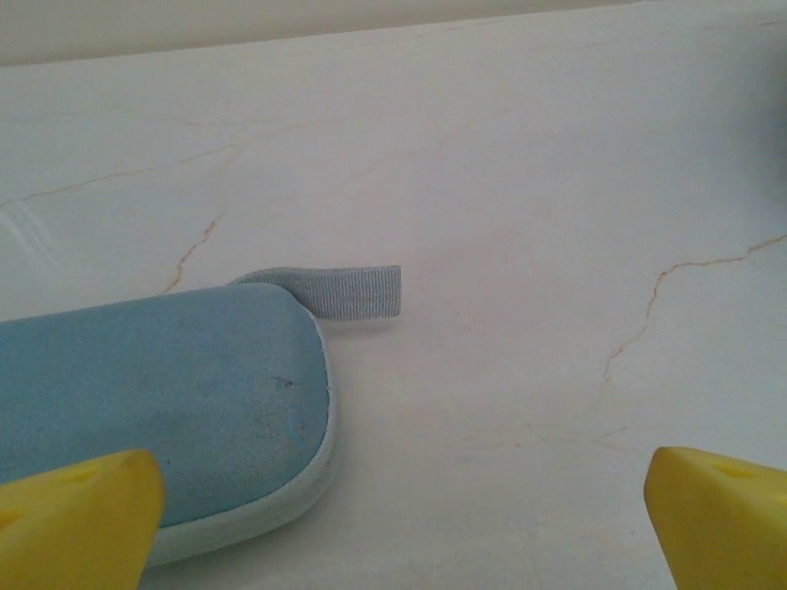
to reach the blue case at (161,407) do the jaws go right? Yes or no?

no

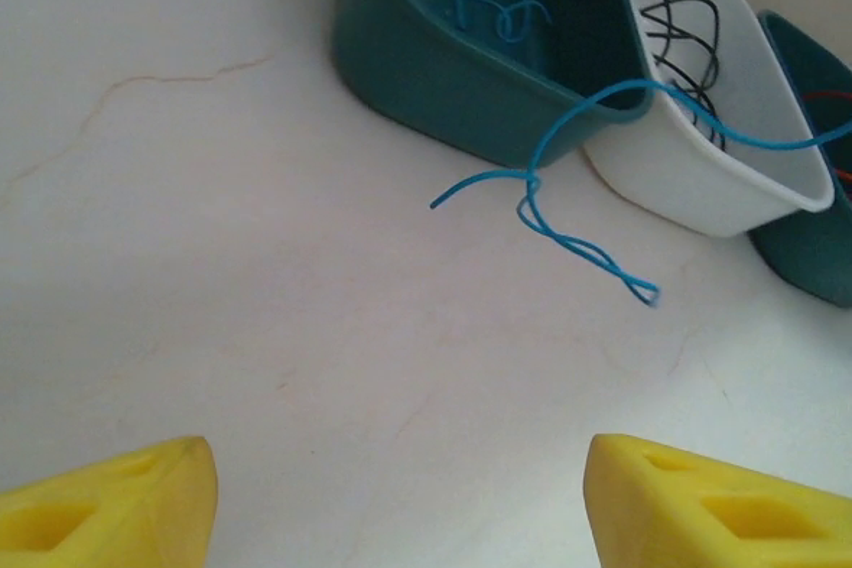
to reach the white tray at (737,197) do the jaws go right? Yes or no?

yes

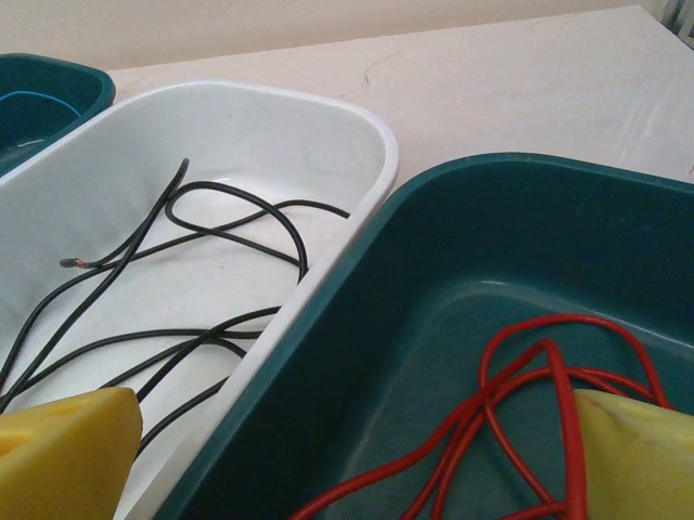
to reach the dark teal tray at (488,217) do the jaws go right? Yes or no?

yes

